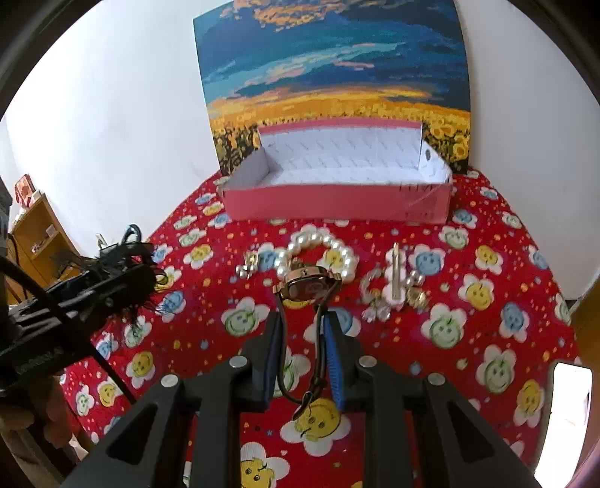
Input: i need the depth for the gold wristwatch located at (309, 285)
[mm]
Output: It's about 122 mm away.
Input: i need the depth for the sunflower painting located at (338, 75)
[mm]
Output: It's about 280 mm away.
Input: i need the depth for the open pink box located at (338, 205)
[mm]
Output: It's about 240 mm away.
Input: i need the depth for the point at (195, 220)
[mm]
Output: It's about 318 mm away.
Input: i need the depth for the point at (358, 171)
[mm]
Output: It's about 343 mm away.
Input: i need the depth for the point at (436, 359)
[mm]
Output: It's about 127 mm away.
